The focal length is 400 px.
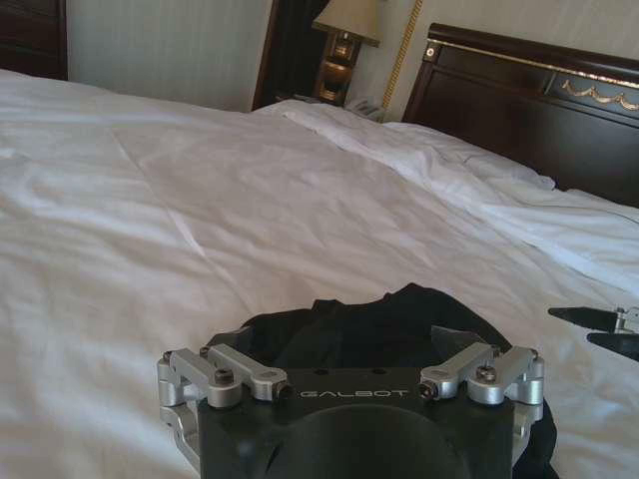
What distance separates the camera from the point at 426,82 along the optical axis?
2.21 m

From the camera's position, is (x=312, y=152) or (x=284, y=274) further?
(x=312, y=152)

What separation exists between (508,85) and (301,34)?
2.07 metres

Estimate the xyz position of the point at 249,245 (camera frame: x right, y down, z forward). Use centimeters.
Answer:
(-10.7, 0.1, 58.9)

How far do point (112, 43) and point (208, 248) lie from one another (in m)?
2.93

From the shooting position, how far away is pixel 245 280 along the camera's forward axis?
19.70 inches

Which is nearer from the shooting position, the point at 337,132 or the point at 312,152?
the point at 312,152

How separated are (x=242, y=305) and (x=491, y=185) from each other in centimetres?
102.5

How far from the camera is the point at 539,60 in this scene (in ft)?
5.80

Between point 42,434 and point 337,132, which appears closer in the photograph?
point 42,434

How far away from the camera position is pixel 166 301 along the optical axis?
43.2cm

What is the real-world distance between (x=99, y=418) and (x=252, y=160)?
0.73 meters

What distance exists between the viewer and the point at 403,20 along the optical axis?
91.87 inches

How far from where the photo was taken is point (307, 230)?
0.70 metres

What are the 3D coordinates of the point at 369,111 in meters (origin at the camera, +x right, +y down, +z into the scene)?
(0.289, -0.791, 2.310)

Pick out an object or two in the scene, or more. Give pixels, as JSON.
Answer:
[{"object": "black fabric", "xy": [379, 323]}]

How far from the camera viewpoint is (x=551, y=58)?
173.2 centimetres

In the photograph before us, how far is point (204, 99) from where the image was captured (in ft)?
10.91
